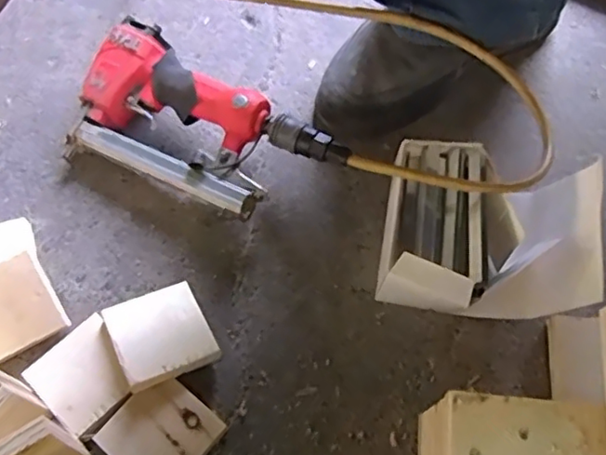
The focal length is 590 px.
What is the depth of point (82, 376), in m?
0.467
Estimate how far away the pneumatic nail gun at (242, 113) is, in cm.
53.8
